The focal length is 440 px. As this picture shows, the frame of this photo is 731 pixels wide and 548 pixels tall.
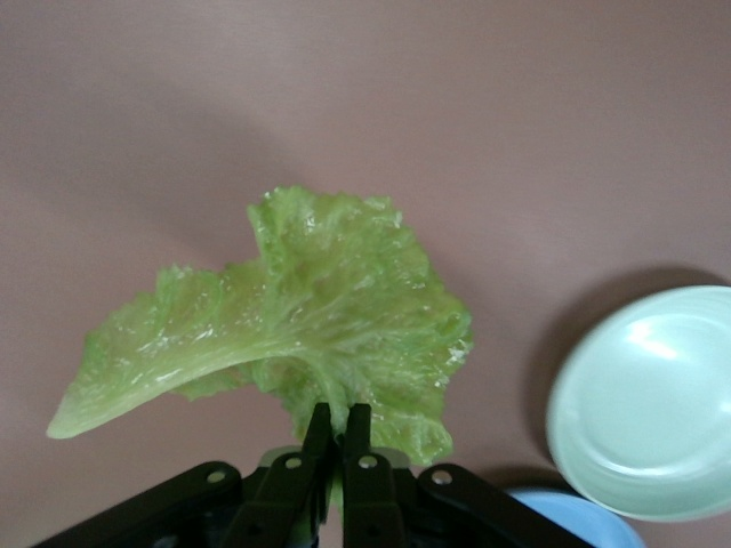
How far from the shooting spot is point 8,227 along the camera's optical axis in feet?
1.048

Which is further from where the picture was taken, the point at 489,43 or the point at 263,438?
the point at 263,438

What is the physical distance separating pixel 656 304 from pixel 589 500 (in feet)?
0.567

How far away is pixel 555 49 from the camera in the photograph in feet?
0.953

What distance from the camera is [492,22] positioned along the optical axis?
28.6cm

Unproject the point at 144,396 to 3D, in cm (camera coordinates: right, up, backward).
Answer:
(-7.1, -3.7, -13.9)

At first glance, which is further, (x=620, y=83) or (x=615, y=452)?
(x=615, y=452)

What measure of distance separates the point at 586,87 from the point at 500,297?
0.156 meters

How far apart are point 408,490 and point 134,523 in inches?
2.48

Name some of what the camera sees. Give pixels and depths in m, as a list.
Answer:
- blue plate (583, 517): 0.375 m
- green plate (656, 400): 0.350 m
- lettuce (302, 330): 0.150 m

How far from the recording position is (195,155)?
0.306 metres

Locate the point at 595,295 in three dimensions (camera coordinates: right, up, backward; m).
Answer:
(0.172, -0.012, -0.335)

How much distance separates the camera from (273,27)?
28.6 cm

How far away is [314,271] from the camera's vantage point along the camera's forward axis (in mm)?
154

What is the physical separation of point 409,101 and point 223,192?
14.4cm

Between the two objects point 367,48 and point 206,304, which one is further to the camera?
point 367,48

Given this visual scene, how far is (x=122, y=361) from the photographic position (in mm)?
139

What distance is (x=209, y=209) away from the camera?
316 millimetres
